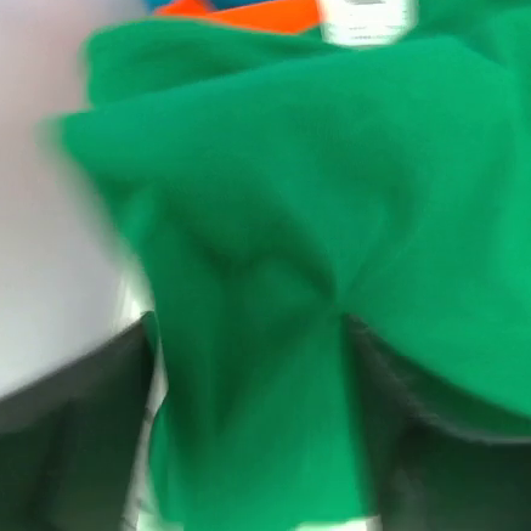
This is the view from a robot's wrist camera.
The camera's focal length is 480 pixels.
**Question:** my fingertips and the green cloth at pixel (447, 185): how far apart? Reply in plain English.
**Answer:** Distance is 3.3 inches.

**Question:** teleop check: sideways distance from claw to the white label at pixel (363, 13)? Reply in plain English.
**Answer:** Maybe 1.7 inches right.

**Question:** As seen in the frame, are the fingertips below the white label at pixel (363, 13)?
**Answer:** Yes.

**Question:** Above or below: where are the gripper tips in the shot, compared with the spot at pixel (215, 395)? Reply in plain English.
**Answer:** In the shot, the gripper tips are above the spot at pixel (215, 395).

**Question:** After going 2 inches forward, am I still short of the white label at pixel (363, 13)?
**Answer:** yes

